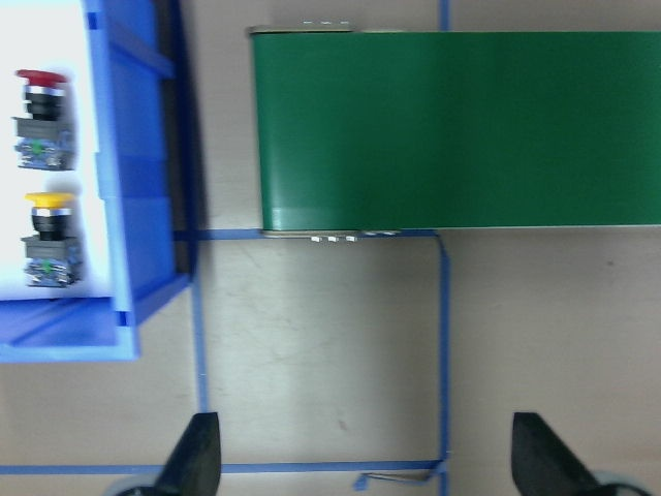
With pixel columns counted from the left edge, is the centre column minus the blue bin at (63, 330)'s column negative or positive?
positive
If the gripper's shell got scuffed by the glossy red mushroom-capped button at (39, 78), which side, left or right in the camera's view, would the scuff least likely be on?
right
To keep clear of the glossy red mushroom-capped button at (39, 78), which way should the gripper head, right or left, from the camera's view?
right
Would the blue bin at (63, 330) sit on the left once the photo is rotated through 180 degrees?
no
